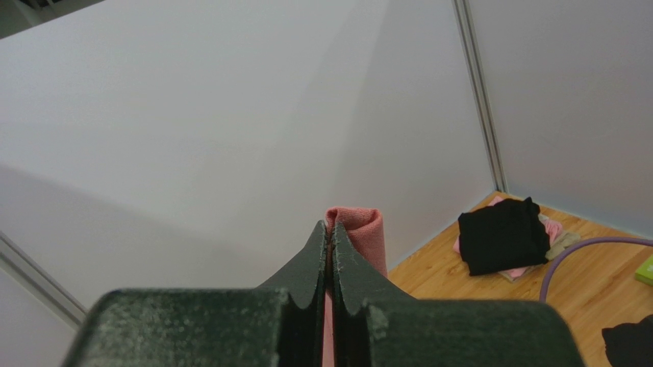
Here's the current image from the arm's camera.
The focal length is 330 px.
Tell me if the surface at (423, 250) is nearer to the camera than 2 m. yes
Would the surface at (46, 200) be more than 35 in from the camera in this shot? no
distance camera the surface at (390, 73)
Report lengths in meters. 0.873 m
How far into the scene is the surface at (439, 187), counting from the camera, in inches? 42.0 in
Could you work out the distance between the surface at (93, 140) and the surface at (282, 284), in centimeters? 71.3 cm
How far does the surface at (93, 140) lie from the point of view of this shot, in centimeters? 62.7 cm
